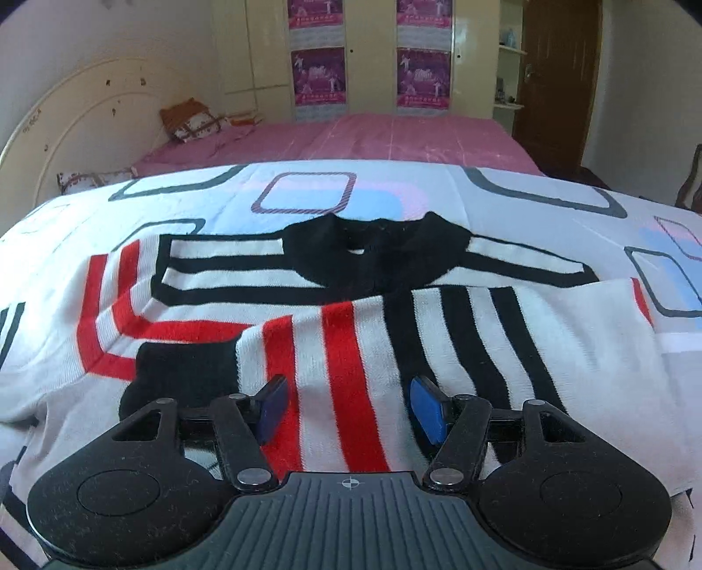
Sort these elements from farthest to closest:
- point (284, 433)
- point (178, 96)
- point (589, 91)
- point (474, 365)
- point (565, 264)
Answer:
point (589, 91), point (178, 96), point (565, 264), point (474, 365), point (284, 433)

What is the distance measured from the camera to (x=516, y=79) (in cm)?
201.3

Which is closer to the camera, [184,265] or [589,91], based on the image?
[184,265]

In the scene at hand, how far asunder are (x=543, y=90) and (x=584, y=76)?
0.516 metres

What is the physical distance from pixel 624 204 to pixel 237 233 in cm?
53.7

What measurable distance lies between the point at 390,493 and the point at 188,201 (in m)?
0.409

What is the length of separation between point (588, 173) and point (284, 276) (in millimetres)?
3435

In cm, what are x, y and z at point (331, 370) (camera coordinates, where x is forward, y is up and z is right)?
(16.6, -3.5, -1.0)

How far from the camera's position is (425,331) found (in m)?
0.189

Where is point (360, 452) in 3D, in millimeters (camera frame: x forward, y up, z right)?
(138, -68, 4)

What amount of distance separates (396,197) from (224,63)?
2424mm

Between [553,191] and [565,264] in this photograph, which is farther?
[553,191]

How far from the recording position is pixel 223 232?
0.980 feet

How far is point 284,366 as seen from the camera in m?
0.168

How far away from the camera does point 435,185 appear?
353 millimetres

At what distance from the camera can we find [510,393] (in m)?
0.158

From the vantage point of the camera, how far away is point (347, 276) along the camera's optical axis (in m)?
0.234

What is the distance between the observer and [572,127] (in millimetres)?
2221

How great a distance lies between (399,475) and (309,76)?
248.5 centimetres

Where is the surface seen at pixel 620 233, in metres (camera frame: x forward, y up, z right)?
(0.291, 0.086, 0.328)

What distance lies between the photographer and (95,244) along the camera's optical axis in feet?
1.014

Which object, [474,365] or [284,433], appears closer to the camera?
[284,433]

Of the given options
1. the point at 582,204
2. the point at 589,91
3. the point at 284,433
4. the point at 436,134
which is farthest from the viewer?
the point at 589,91
